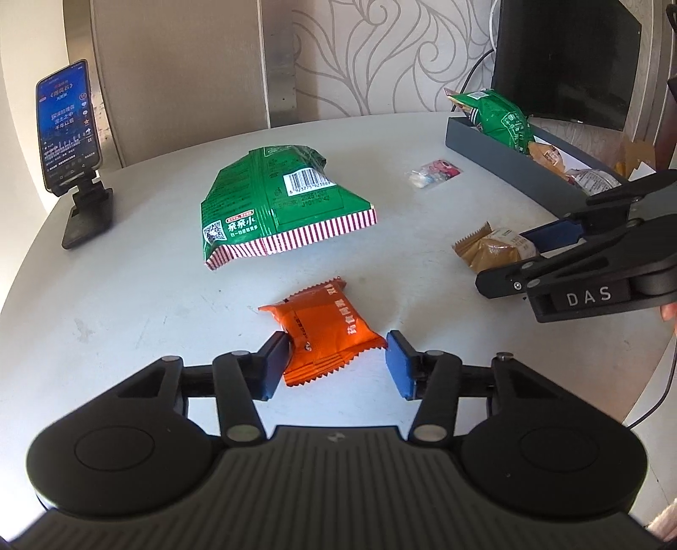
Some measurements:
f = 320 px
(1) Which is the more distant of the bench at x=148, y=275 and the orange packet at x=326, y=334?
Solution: bench
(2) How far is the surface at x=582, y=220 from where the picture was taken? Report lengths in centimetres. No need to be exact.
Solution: 16
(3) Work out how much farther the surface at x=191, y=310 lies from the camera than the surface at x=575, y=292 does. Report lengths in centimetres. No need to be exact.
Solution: 9
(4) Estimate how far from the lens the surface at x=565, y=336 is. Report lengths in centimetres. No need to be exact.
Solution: 17
